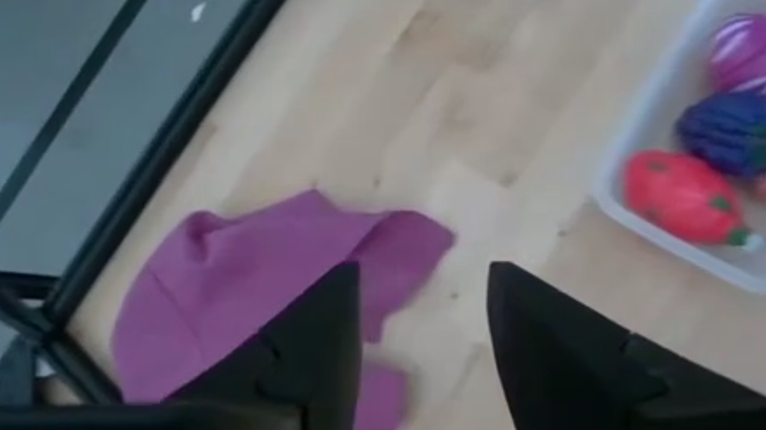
Using the usual image convention with the origin at the top-left corner, which has a smaller row index: the magenta fruit @ (749, 53) or the red fruit @ (681, 195)?
the magenta fruit
To push the purple cloth @ (268, 296) off the farther of the photo's left and right edges, which side of it do I poke, left or right?
left
